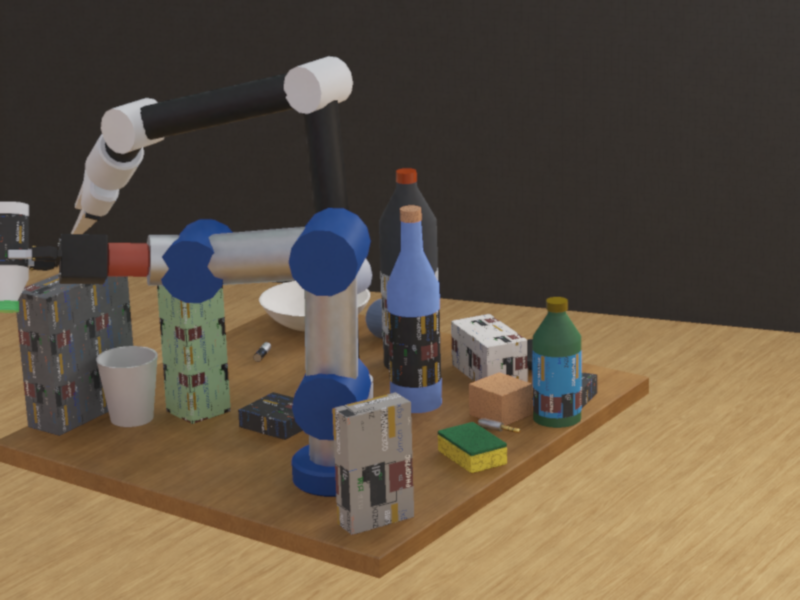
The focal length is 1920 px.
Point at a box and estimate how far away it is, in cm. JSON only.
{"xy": [194, 356], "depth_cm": 277.3}
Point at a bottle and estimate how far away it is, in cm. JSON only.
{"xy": [414, 320], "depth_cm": 276.7}
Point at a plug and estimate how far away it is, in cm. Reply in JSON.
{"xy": [496, 425], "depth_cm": 273.9}
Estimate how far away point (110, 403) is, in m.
2.793
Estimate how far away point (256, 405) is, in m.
2.787
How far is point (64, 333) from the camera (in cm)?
274.6
